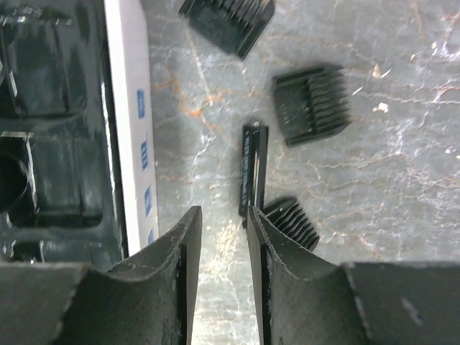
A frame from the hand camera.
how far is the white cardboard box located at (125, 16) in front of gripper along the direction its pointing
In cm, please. 6.2 centimeters
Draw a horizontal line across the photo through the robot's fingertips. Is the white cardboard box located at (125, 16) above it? yes
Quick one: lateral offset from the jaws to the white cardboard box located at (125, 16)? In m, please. 0.047 meters left
